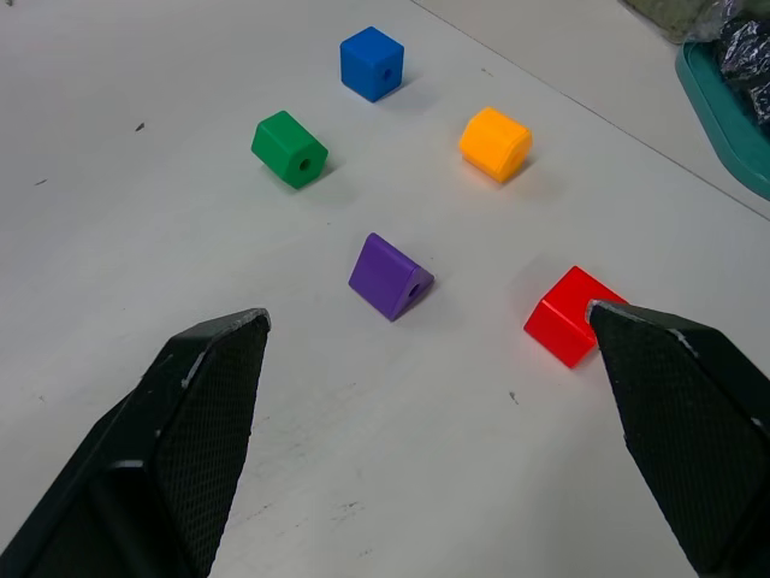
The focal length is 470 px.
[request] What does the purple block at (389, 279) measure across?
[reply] 33 mm
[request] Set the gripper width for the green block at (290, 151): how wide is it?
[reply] 28 mm
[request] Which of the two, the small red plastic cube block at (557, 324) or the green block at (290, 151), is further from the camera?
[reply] the green block
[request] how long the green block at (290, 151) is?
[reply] 41 mm
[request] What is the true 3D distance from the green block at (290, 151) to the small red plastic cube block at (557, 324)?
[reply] 154 mm
